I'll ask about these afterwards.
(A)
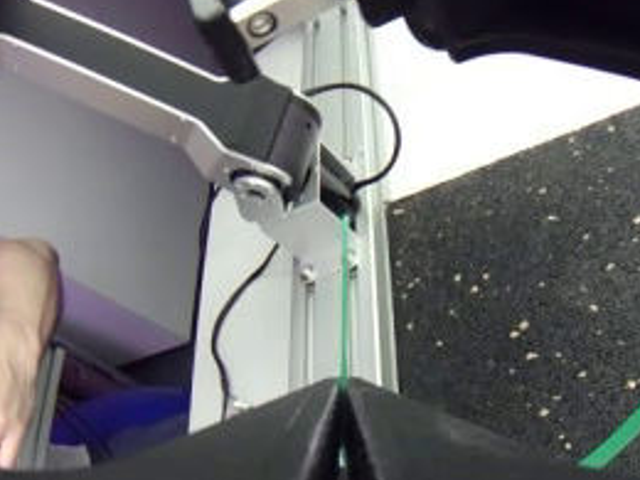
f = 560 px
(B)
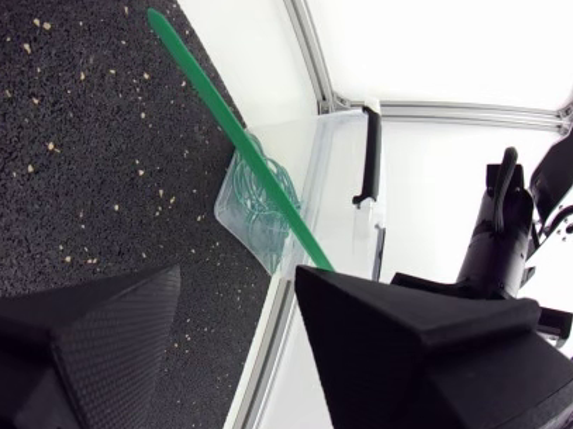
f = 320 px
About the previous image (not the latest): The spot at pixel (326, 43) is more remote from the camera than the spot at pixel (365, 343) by 23.9cm.
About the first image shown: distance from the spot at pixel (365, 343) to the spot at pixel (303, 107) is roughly 17.5cm
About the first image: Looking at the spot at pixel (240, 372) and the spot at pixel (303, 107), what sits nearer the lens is the spot at pixel (303, 107).
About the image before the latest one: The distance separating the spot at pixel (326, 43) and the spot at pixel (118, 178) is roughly 111.4cm.
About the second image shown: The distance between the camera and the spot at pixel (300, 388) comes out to 56.0cm.
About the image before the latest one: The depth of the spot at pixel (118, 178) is 157.0cm.
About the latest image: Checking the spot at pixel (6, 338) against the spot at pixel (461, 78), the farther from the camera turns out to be the spot at pixel (461, 78).
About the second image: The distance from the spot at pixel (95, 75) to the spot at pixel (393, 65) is 70.0cm.
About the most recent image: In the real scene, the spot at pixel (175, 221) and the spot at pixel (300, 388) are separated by 44.6cm, point to point.
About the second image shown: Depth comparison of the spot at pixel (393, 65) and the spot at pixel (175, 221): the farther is the spot at pixel (393, 65).
